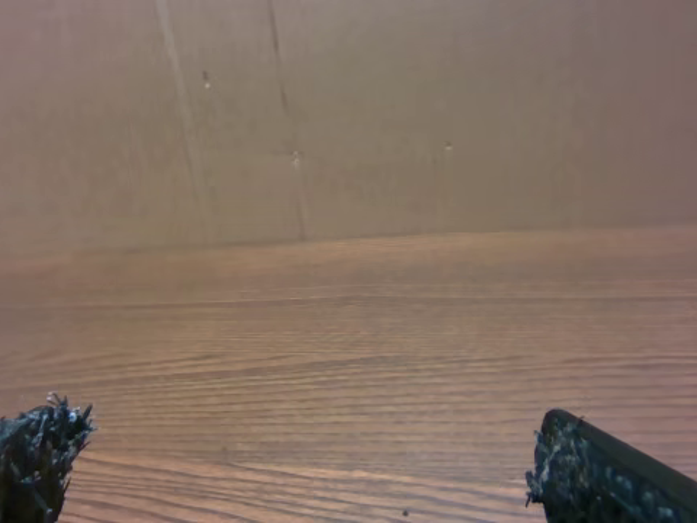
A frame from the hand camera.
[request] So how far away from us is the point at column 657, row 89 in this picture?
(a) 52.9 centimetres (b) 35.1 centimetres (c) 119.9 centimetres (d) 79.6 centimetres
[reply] a
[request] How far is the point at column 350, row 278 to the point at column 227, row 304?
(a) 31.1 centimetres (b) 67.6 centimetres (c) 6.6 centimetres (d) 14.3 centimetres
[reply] d
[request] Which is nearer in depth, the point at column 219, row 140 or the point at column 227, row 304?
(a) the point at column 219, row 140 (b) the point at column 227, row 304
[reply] b
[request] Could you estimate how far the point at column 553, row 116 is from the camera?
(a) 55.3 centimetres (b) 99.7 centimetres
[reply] a
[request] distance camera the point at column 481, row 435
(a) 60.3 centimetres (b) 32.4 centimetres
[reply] b
